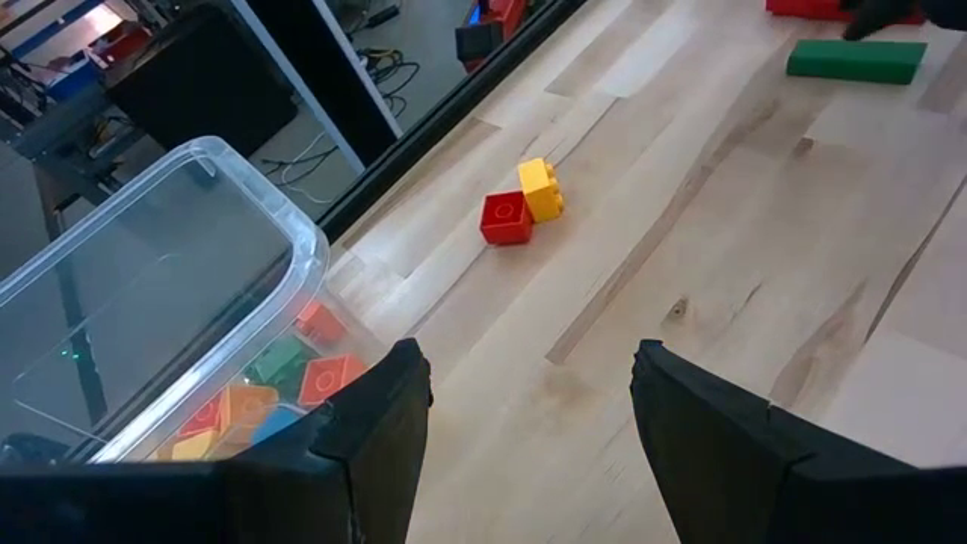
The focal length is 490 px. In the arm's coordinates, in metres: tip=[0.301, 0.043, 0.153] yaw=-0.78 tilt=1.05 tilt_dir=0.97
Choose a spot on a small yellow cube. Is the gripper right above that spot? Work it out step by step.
Small yellow cube: pixel (538, 191)
Going straight down, the gripper lands at: (614, 521)
Error right in the picture ≈ -0.015 m
Error up in the picture ≈ 0.202 m
Picture right, in the arm's axes = (cos(yaw), sin(yaw)) = (cos(-0.78), sin(-0.78)) = (0.711, -0.703)
Picture up, in the arm's axes = (-sin(yaw), cos(yaw)) = (0.703, 0.711)
Move = error right × picture right + error up × picture up = -0.015 × (0.711, -0.703) + 0.202 × (0.703, 0.711) = (0.131, 0.154) m
Target = tip + move = (0.301, 0.043) + (0.131, 0.154) = (0.432, 0.197) m
Distance to move = √(0.131² + 0.154²) = 0.202 m
Lined up (within 0.02 m)? 0.202 ≥ 0.02, so no
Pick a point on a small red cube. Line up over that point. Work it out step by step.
Small red cube: pixel (506, 216)
Going straight down, the gripper lands at: (614, 521)
Error right in the picture ≈ -0.041 m
Error up in the picture ≈ 0.194 m
Picture right, in the arm's axes = (cos(yaw), sin(yaw)) = (cos(-0.78), sin(-0.78)) = (0.711, -0.703)
Picture up, in the arm's axes = (-sin(yaw), cos(yaw)) = (0.703, 0.711)
Move = error right × picture right + error up × picture up = -0.041 × (0.711, -0.703) + 0.194 × (0.703, 0.711) = (0.107, 0.167) m
Target = tip + move = (0.301, 0.043) + (0.107, 0.167) = (0.408, 0.210) m
Distance to move = √(0.107² + 0.167²) = 0.198 m
Already lined up (within 0.02 m)? 0.198 ≥ 0.02, so no
